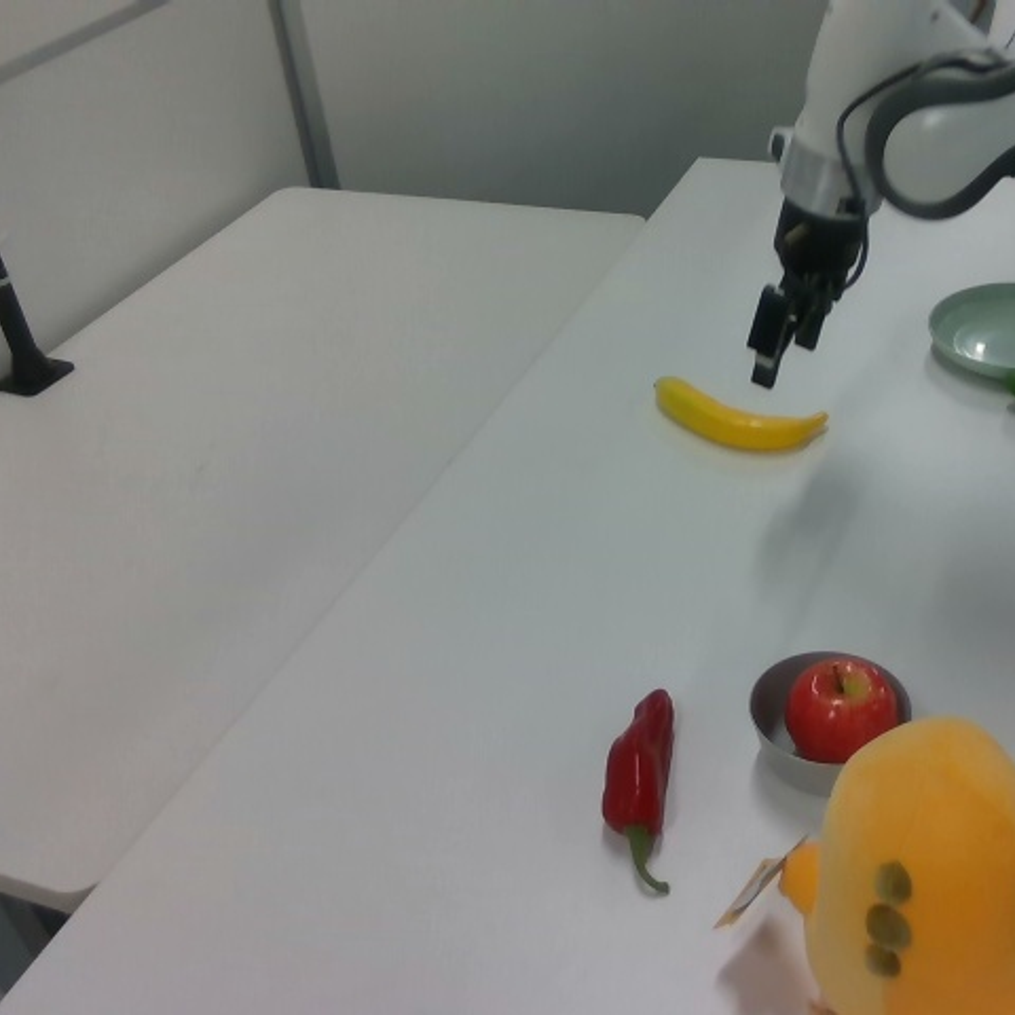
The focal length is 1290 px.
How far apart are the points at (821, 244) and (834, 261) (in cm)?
2.1
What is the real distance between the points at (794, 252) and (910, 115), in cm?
20.5
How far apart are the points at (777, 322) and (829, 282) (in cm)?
8.1
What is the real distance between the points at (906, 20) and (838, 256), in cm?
20.1
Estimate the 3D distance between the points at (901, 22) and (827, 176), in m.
0.13
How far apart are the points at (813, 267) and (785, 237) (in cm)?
3.5
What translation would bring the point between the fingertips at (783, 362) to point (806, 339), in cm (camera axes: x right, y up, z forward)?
2.5, 2.5, 2.7
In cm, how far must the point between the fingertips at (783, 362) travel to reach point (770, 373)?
5.2
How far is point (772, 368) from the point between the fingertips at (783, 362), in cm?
5.3
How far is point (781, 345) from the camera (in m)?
1.13
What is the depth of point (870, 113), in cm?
100.8
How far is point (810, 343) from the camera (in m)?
1.23
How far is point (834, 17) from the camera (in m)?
0.99
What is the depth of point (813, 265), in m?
1.10
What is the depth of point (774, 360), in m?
1.15
